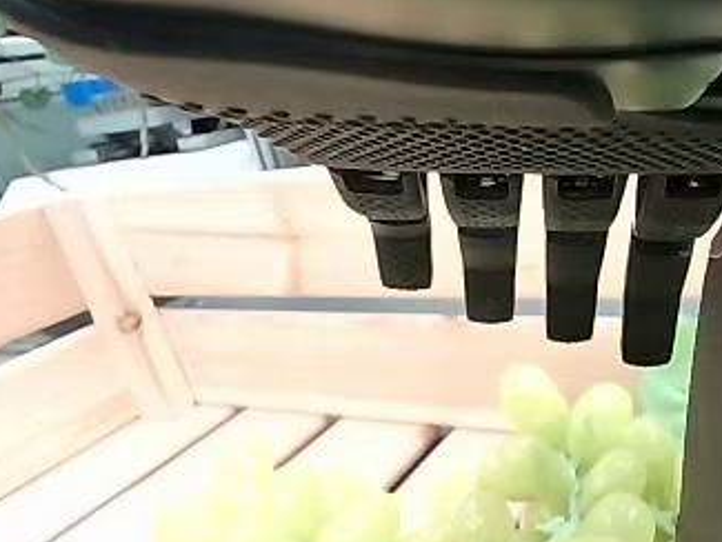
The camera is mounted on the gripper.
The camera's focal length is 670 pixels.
### What's the distance from my viewpoint to the point at column 383, row 325 (centimeters)? No need to be exact.
33 centimetres.

### what is distance of the point at column 227, row 96 to the camera
Answer in centimeters. No need to be exact.
7 centimetres.

### Where along the depth axis is the point at column 245, row 98, counting from the camera (centimeters)? No need to be exact.
7 centimetres.

### Does the point at column 114, row 207 sit beyond the 80 centimetres mark from the camera?
No.

### So how far away from us is the point at column 692, row 443 in this picture (centimeters)? No need to be exact.
9 centimetres.

